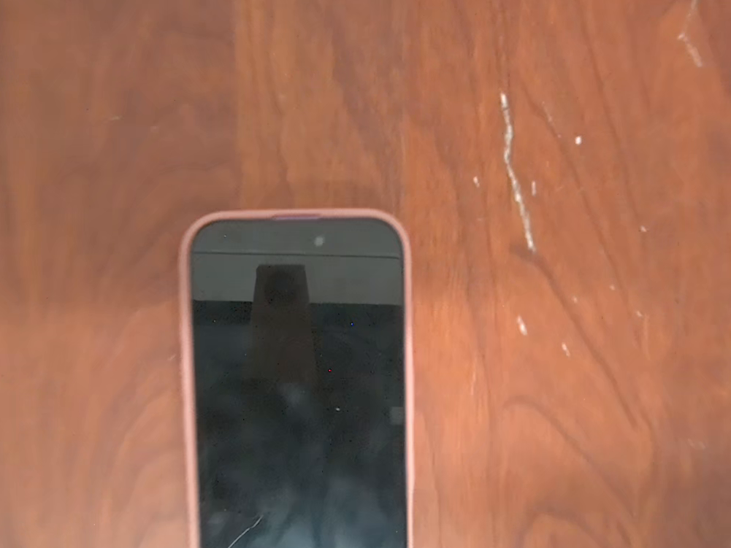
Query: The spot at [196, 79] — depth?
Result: 16.4 centimeters
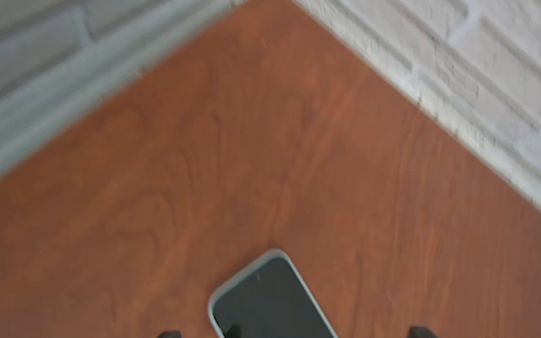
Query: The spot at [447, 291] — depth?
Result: 28.7 centimeters
